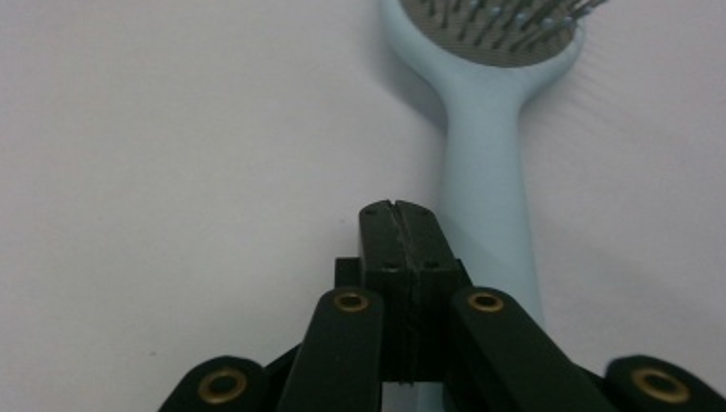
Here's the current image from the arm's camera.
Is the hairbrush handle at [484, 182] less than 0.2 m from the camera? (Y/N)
Y
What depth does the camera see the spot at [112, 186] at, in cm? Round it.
13 cm
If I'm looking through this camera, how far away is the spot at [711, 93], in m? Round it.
0.15 m
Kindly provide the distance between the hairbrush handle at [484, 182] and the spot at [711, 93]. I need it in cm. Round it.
12 cm
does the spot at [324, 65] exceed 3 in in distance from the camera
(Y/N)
Y
